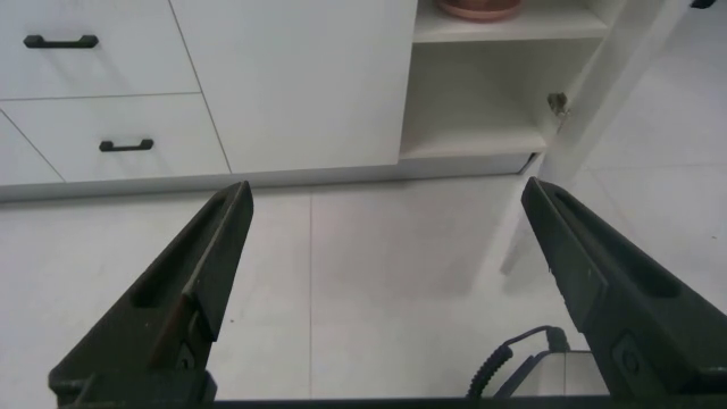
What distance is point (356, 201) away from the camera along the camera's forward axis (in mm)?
944

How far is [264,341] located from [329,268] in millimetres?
201

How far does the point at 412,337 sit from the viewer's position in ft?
2.383

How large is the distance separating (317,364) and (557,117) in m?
0.747

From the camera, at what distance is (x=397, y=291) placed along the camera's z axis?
2.593 feet

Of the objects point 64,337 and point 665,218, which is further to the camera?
point 665,218

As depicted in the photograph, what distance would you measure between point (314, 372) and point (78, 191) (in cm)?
74.0

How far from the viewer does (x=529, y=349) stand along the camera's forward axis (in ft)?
2.338

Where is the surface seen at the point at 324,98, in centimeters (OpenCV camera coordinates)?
(-7.0, -22.2, 72.6)

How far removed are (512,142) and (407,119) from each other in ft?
0.880

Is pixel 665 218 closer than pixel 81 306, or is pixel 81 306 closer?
pixel 81 306

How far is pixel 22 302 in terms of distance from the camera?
752 mm

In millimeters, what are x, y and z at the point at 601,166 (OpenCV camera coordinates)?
(728, -136, 1099)

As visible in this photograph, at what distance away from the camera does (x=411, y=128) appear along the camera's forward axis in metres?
0.938

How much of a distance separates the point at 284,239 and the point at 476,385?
0.501 metres

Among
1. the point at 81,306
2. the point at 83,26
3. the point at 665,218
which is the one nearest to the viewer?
the point at 83,26

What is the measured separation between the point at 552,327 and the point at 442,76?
0.746 meters

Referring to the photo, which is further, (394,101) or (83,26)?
(394,101)

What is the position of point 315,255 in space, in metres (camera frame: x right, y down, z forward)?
(-0.101, 0.098, 0.840)

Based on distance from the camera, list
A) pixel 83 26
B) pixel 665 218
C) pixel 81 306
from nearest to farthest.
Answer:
1. pixel 83 26
2. pixel 81 306
3. pixel 665 218

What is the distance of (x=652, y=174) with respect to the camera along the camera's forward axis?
3.579 feet

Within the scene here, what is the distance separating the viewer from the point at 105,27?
0.582 m

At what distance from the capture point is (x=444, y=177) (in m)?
1.009
